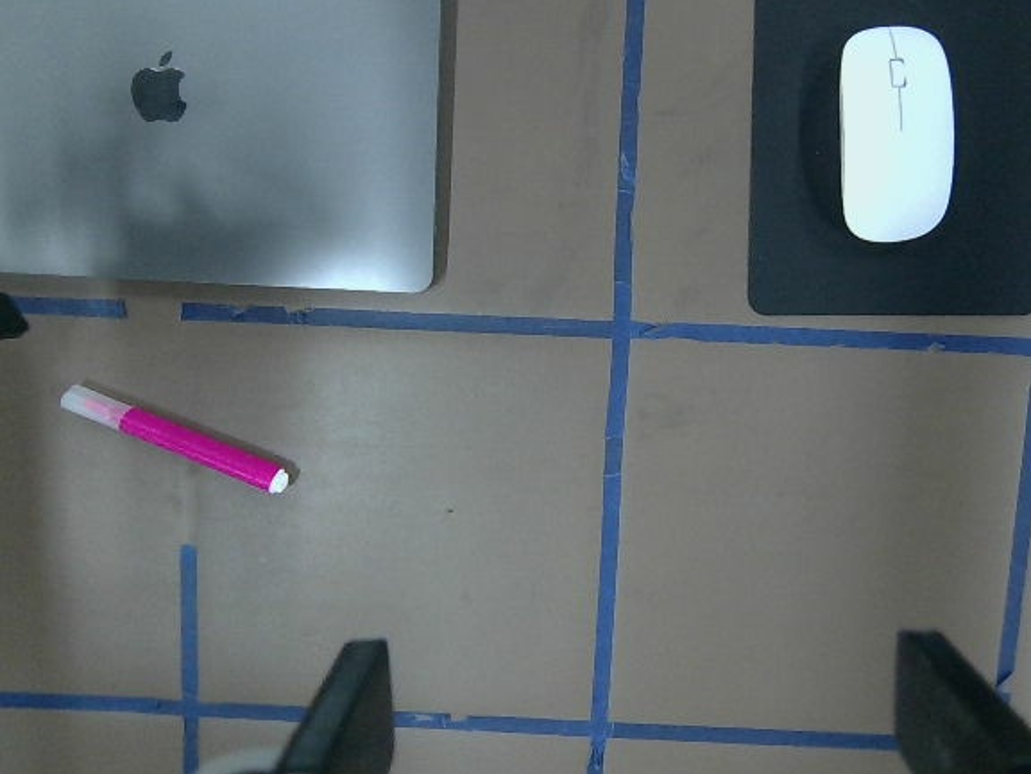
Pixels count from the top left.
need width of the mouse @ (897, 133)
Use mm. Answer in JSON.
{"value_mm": 60}
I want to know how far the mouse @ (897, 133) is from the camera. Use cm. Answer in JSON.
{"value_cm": 43.3}
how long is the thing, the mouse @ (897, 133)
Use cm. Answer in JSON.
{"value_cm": 11.2}
